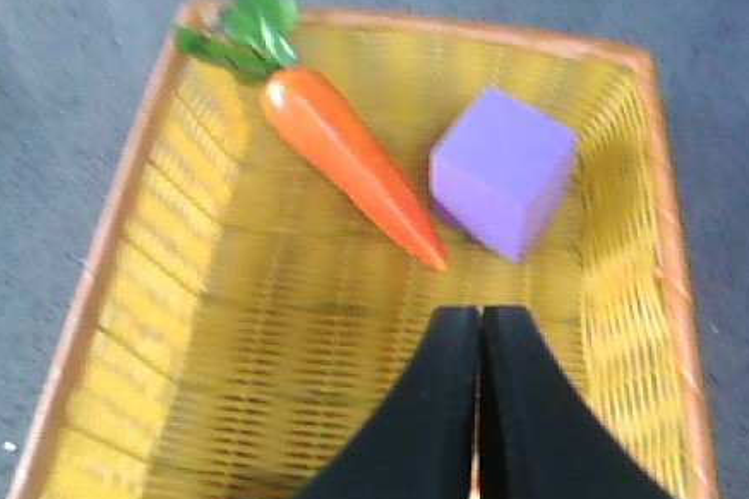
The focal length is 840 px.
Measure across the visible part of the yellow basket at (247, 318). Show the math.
Real span: about 29.5 cm
Edge pixels: (69, 318), (682, 247)
Span in pixels = sqrt((682 - 69)^2 + (318 - 247)^2) = 617 px
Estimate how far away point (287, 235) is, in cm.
48.6
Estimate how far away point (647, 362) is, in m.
0.425
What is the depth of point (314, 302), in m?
0.463
